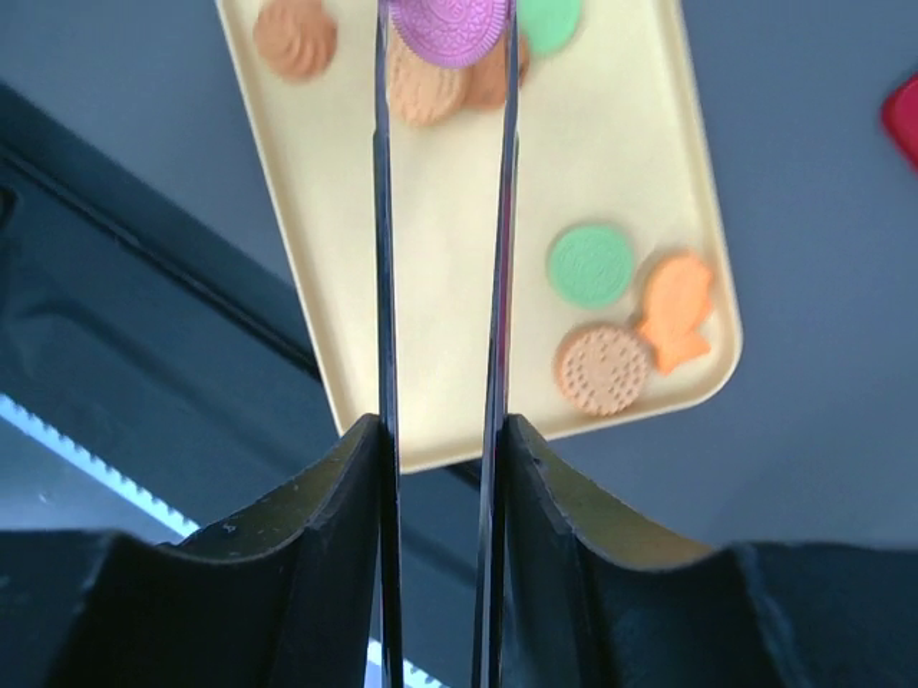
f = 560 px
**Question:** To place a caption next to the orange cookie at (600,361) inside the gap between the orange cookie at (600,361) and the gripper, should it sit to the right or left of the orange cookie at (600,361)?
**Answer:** left

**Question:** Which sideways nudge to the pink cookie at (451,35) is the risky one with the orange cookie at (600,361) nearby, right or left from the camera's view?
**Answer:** right

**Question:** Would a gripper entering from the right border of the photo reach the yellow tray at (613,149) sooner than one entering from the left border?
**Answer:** yes

